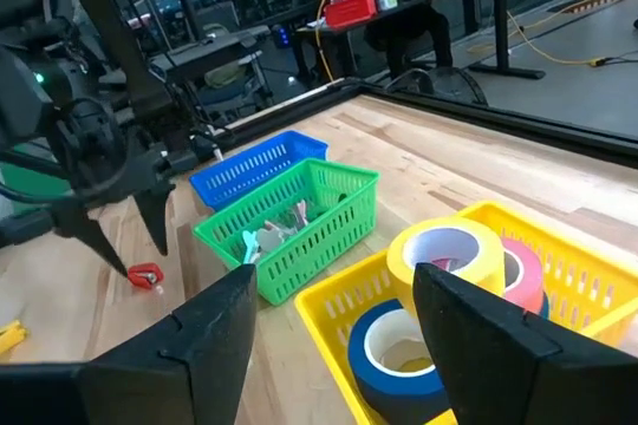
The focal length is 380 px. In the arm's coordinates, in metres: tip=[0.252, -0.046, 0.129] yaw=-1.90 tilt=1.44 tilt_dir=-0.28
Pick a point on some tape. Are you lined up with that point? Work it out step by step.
Tape: pixel (407, 396)
Spot straight below the gripper: below the image
Error right in the image ≈ 0.006 m
Error up in the image ≈ 0.025 m
Image right, in the arm's axes = (cos(yaw), sin(yaw)) = (cos(-1.90), sin(-1.90)) = (-0.323, -0.946)
Image up, in the arm's axes = (-sin(yaw), cos(yaw)) = (0.946, -0.323)
Move = error right × image right + error up × image up = 0.006 × (-0.323, -0.946) + 0.025 × (0.946, -0.323) = (0.022, -0.014) m
Goal = tip + move = (0.252, -0.046) + (0.022, -0.014) = (0.274, -0.060) m
Distance to move = √(0.022² + (-0.014)²) = 0.026 m
Lined up (within 0.02 m)? 0.026 ≥ 0.02, so no
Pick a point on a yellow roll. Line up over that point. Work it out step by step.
Yellow roll: pixel (454, 237)
Spot straight below the gripper: below the image
Error right in the image ≈ 0.056 m
Error up in the image ≈ 0.102 m
Image right, in the arm's axes = (cos(yaw), sin(yaw)) = (cos(-1.90), sin(-1.90)) = (-0.323, -0.946)
Image up, in the arm's axes = (-sin(yaw), cos(yaw)) = (0.946, -0.323)
Move = error right × image right + error up × image up = 0.056 × (-0.323, -0.946) + 0.102 × (0.946, -0.323) = (0.078, -0.086) m
Goal = tip + move = (0.252, -0.046) + (0.078, -0.086) = (0.330, -0.132) m
Distance to move = √(0.078² + (-0.086)²) = 0.116 m
Lined up already (within 0.02 m)? 0.116 ≥ 0.02, so no
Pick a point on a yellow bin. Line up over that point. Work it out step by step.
Yellow bin: pixel (598, 293)
Spot straight below the gripper: below the image
Error right in the image ≈ 0.116 m
Error up in the image ≈ 0.070 m
Image right, in the arm's axes = (cos(yaw), sin(yaw)) = (cos(-1.90), sin(-1.90)) = (-0.323, -0.946)
Image up, in the arm's axes = (-sin(yaw), cos(yaw)) = (0.946, -0.323)
Move = error right × image right + error up × image up = 0.116 × (-0.323, -0.946) + 0.070 × (0.946, -0.323) = (0.029, -0.132) m
Goal = tip + move = (0.252, -0.046) + (0.029, -0.132) = (0.281, -0.178) m
Distance to move = √(0.029² + (-0.132)²) = 0.135 m
Lined up already (within 0.02 m)? 0.135 ≥ 0.02, so no
